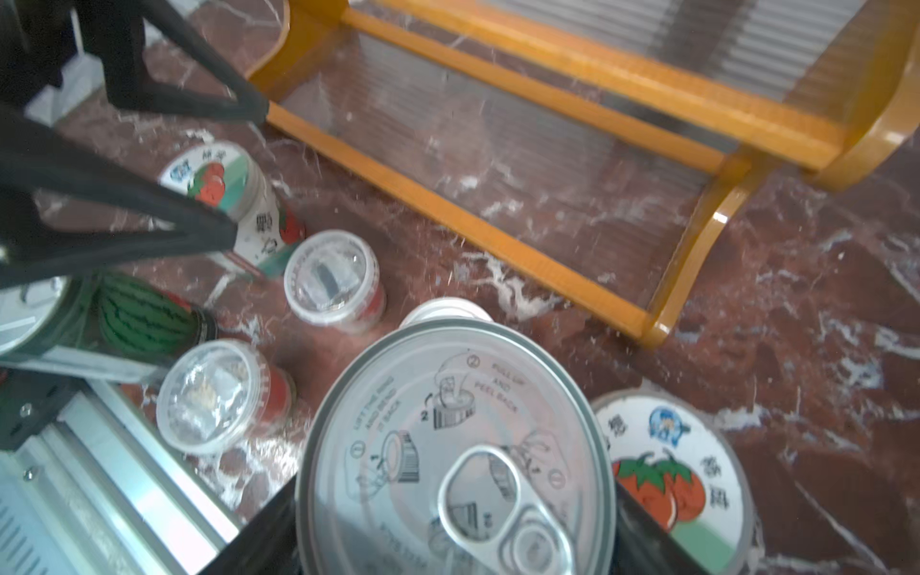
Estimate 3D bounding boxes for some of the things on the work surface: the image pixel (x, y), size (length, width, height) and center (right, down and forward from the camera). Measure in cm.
small clear-lid plastic cup: [220, 393]; [6.8, 6.5, 6.6]; [-16.4, 7.8, 23.8] cm
small clear-lid plastic cup: [332, 279]; [6.9, 6.7, 6.6]; [-9.5, 0.3, 26.5] cm

